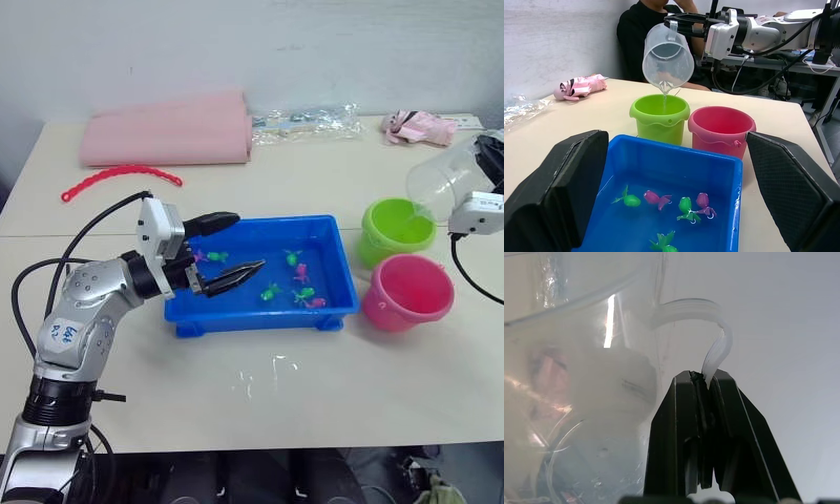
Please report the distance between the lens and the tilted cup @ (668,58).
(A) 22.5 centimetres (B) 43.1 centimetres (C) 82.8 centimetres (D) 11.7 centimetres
B

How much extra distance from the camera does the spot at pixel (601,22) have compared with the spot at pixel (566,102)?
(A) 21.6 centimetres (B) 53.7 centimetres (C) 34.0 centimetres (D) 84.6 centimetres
A

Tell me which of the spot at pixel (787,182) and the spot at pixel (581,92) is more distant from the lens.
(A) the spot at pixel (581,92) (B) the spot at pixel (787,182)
A

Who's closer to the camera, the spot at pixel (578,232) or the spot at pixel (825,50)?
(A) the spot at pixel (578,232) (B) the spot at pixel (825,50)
A

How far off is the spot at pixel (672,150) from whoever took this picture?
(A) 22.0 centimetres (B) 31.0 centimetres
B

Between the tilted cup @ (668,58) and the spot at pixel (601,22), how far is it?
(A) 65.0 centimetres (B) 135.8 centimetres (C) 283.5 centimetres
A

